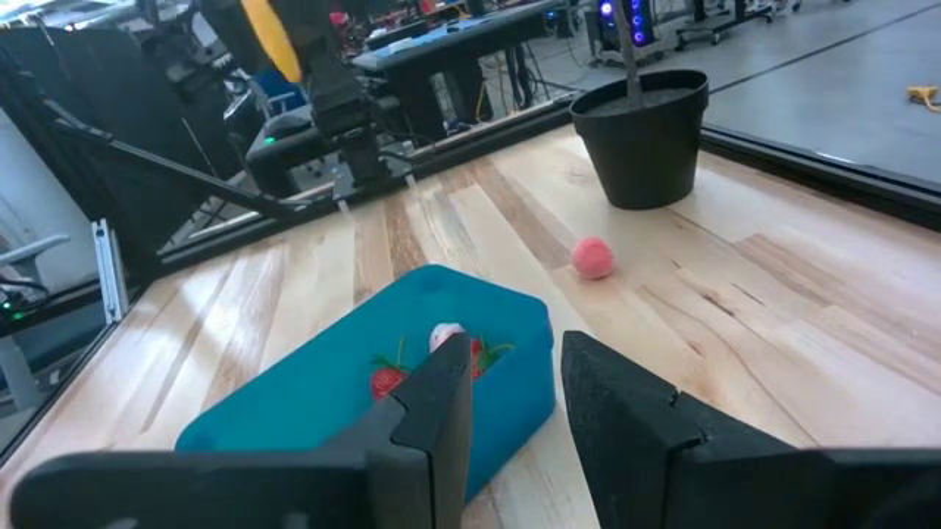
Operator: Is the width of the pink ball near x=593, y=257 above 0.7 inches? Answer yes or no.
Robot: Yes
